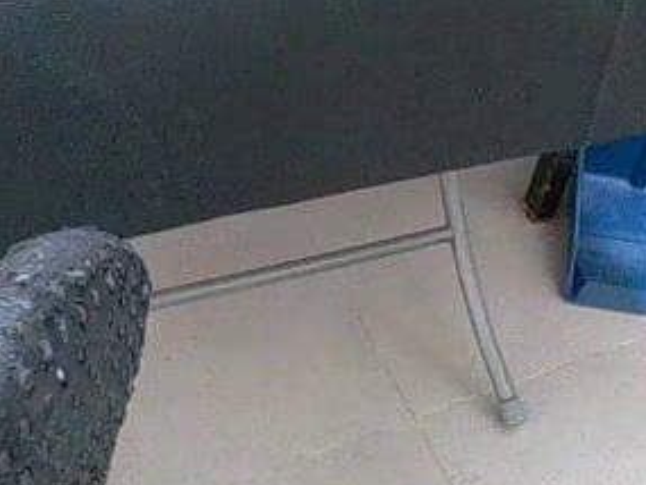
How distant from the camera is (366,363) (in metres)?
1.030

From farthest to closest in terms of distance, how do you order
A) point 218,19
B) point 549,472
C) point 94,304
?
point 549,472 → point 218,19 → point 94,304

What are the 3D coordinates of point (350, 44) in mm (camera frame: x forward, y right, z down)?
(265, 8, -58)

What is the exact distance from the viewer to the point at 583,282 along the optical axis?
3.726 feet

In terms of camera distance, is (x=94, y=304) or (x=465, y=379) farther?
(x=465, y=379)

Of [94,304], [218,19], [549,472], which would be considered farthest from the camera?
[549,472]

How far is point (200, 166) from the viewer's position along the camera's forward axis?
0.271 meters

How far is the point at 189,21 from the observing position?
241 millimetres

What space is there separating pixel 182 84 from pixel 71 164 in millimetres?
38

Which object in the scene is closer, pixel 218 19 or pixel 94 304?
pixel 94 304

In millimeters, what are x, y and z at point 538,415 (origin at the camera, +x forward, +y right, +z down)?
(1010, 238, 191)

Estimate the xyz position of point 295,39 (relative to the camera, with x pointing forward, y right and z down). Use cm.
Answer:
(25.6, -0.7, -5.7)

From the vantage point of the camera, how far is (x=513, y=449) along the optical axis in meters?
0.977

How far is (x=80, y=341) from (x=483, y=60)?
228 mm

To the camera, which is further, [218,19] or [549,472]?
[549,472]

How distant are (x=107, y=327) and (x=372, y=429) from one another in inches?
35.79

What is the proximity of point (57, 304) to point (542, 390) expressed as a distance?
3.300 feet

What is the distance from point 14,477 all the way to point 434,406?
959 millimetres

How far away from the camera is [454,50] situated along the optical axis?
0.281 m

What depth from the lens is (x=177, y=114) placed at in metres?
0.258

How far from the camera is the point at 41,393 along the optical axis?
0.243 ft

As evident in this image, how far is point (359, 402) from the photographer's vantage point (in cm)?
99.5

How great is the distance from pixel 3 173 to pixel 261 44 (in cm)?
7.8
